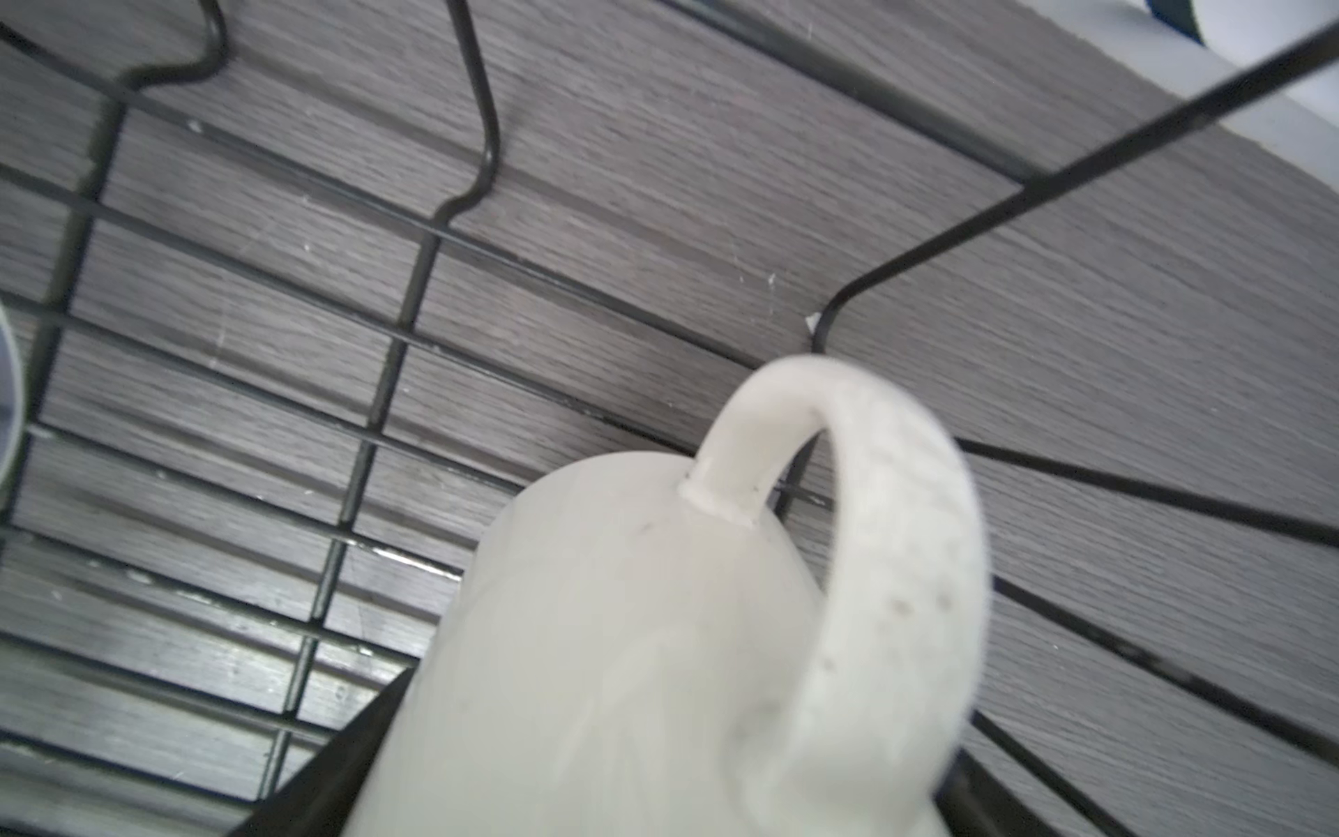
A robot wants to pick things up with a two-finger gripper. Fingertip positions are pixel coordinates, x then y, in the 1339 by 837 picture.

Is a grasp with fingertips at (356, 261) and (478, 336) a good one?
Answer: Yes

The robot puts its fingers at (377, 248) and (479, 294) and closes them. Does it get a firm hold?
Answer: Yes

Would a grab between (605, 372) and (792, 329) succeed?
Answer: No

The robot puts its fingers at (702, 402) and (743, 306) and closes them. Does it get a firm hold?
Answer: Yes

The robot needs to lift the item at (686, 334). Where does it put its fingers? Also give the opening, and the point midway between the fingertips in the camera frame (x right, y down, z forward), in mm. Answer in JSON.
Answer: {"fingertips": [[686, 389], [718, 301]], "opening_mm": 26, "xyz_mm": [19, -22, 140]}

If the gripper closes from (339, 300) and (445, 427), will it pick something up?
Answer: No

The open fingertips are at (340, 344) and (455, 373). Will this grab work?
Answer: Yes

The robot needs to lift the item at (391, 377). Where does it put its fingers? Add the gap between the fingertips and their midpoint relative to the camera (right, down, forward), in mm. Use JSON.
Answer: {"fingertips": [[359, 358], [430, 387]], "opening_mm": 21, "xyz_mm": [-70, -13, 135]}

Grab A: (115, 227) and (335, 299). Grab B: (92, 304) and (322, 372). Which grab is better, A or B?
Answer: A

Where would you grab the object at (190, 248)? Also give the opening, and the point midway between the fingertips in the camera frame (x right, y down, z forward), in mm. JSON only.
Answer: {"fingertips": [[215, 312], [241, 211]], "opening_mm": 26, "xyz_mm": [-111, -41, 127]}

